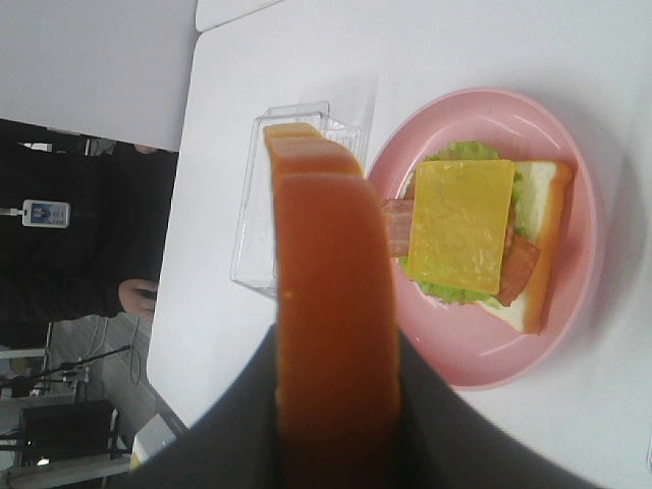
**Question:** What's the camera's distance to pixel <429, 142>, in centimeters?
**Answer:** 41.1 centimeters, roughly.

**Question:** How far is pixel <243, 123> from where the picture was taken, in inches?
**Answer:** Roughly 27.7 inches.

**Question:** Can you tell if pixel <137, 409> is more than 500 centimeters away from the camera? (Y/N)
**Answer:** N

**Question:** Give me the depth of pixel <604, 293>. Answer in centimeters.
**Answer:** Somewhere near 30.8 centimeters.

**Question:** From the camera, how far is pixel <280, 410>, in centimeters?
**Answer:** The depth is 7.6 centimeters.

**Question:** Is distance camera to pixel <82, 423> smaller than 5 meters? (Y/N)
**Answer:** Y

